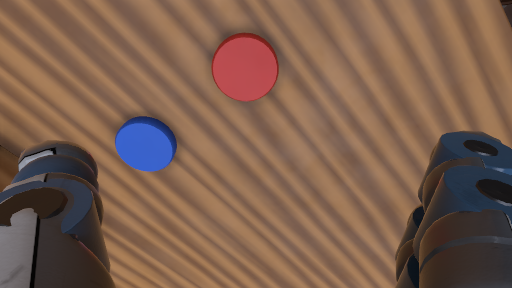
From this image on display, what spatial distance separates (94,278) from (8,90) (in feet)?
0.786

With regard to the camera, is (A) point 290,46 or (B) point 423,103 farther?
(B) point 423,103

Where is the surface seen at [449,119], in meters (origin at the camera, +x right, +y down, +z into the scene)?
(0.155, -0.020, 0.244)

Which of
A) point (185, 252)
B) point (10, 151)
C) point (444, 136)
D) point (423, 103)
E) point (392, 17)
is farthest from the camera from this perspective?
point (185, 252)

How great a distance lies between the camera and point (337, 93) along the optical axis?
233 millimetres

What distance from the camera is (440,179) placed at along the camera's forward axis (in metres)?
0.076

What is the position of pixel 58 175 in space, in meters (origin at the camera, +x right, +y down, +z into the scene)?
(-0.056, 0.009, 0.086)

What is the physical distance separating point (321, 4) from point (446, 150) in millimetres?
149

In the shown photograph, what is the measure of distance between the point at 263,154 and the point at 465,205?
19.9cm

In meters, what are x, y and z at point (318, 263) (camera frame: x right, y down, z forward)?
(0.068, 0.129, 0.328)

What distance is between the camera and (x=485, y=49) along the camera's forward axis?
8.53 inches

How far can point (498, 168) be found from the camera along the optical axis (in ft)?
0.262

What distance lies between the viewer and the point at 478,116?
0.796 feet

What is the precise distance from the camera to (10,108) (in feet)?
0.784

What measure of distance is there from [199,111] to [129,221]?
141mm

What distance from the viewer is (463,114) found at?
24.2 cm

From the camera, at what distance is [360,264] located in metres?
0.329

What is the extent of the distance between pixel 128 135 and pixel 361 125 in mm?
186

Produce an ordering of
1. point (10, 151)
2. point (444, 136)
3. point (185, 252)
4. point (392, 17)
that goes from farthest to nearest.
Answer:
point (185, 252)
point (10, 151)
point (392, 17)
point (444, 136)

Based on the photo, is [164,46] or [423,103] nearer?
[164,46]

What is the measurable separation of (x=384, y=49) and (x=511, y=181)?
0.544 ft

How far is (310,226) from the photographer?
0.989 ft

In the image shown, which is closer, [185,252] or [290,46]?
[290,46]
